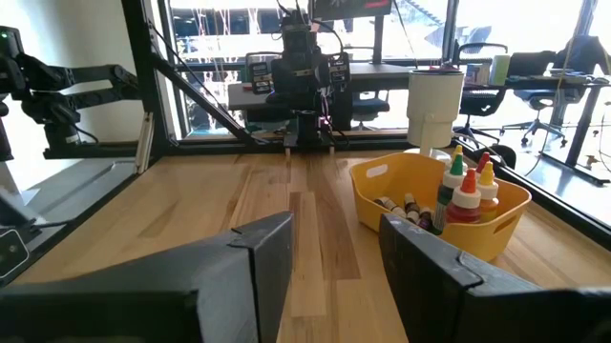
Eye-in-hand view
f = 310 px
Side offset from my fingertips to the red-labelled bottle at x=463, y=212?
A) 150mm right
B) 150mm left

A

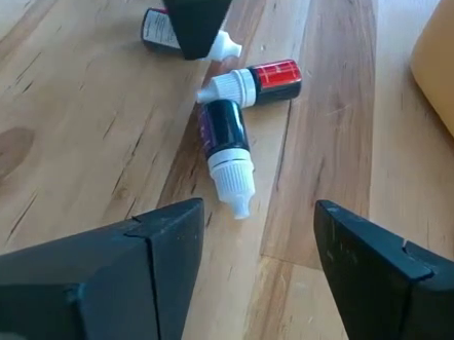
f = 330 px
Side offset from my fingertips to the white cap at x=229, y=161?

12mm left.

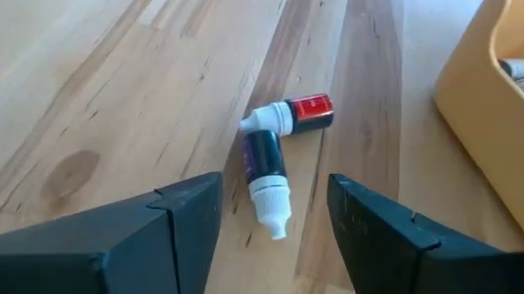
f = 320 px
Side offset from my fingertips to the white cap at x=268, y=188?

2mm left.

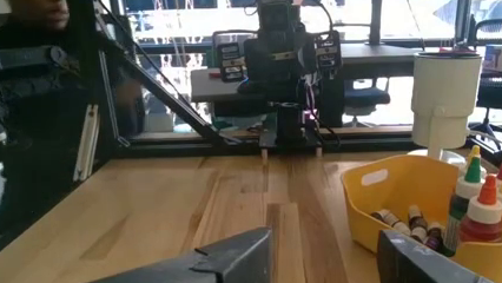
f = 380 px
Side offset from my fingertips to the red-labelled bottle at x=481, y=229?
A) 150mm right
B) 150mm left

A

